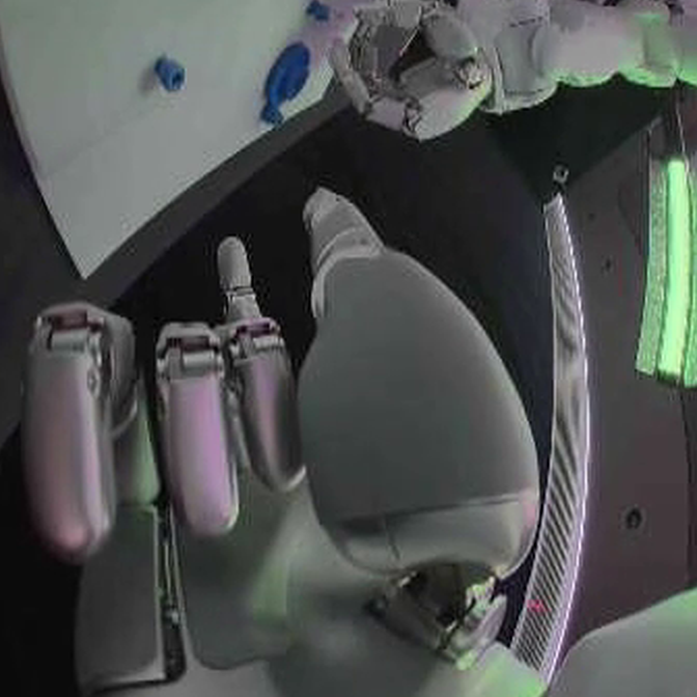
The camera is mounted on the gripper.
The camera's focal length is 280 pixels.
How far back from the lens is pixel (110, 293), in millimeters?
The depth is 223 mm.
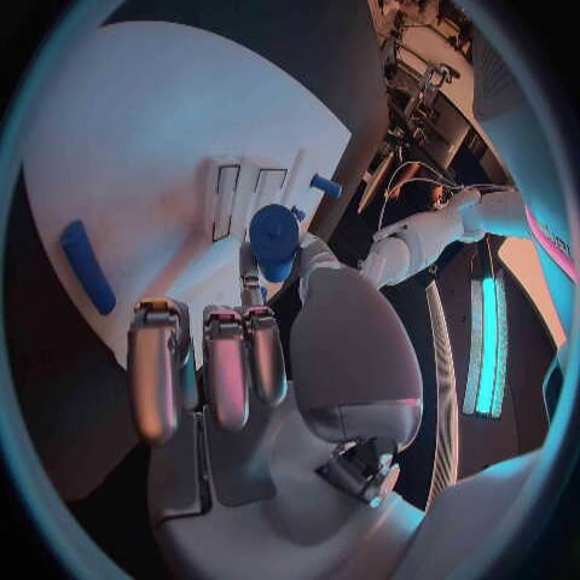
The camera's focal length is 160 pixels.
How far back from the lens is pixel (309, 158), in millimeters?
The depth is 189 mm.
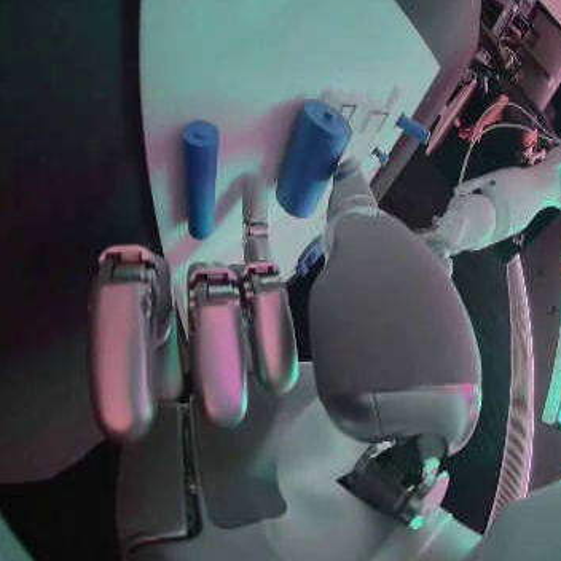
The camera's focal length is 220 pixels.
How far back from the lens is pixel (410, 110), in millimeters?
The depth is 240 mm.
